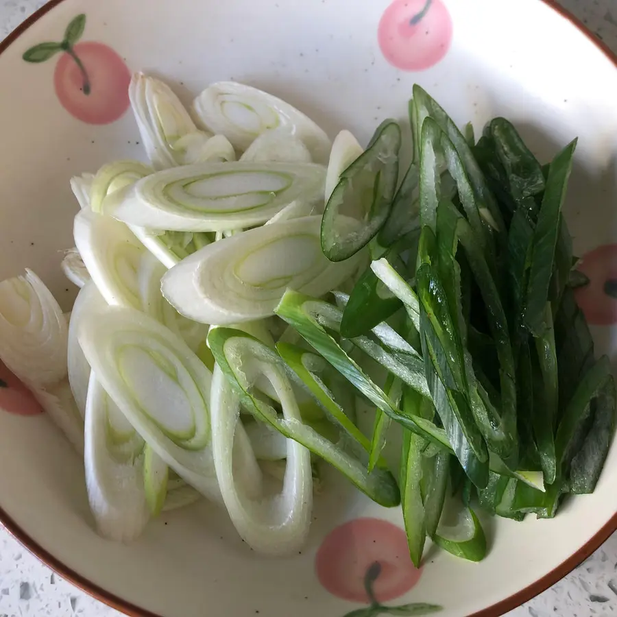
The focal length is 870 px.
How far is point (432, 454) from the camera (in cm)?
23.0
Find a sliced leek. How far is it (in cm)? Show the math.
Pixel: (214, 195)
Opposite edges: (103, 208), (323, 181)
Size in pixels = sqrt((323 - 103)^2 + (208 - 181)^2) = 222 px
True size ≈ 6.3 cm
Distance from the camera = focal length * true size / size in pixels = 870 * 6.3 / 222 = 24.7 cm
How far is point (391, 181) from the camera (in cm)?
25.6
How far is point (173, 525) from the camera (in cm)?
24.0
